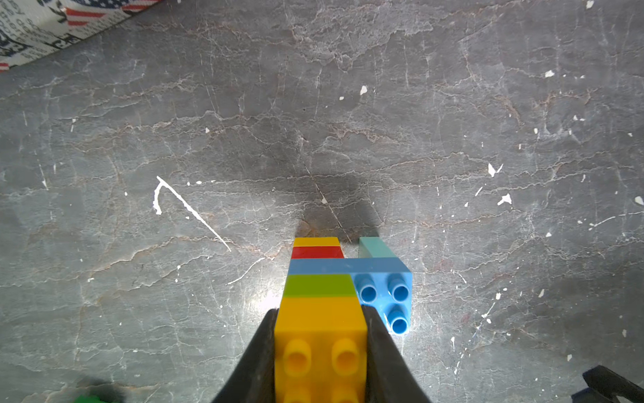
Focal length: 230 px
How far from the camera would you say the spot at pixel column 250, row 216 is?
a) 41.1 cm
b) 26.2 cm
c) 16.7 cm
c) 16.7 cm
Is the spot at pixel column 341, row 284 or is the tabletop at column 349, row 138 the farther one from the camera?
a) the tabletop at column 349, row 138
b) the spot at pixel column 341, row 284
a) the tabletop at column 349, row 138
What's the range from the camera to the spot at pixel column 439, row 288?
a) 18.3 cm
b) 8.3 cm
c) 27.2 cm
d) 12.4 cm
a) 18.3 cm
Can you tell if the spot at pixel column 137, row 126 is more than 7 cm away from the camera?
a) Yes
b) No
a) Yes
